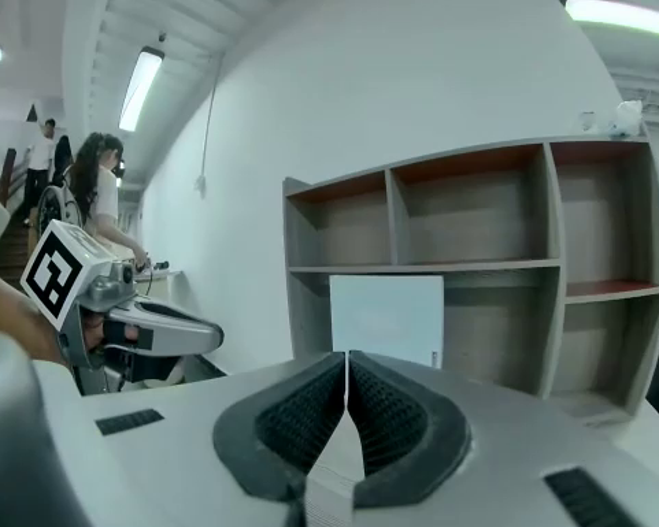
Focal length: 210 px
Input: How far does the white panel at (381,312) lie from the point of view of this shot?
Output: 16.4 inches
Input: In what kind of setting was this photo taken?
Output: It was taken indoors, in a room with white walls and bright ceiling lights.
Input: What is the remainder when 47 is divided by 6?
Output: The remainder is 5, because 6 times 7 is 42.
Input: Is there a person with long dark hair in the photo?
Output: Yes, on the left.
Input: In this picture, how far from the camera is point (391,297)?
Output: 15.9 inches
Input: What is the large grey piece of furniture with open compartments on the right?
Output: A shelving unit
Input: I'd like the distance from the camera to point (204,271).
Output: 50.3 inches
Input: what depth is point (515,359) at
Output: 14.5 inches
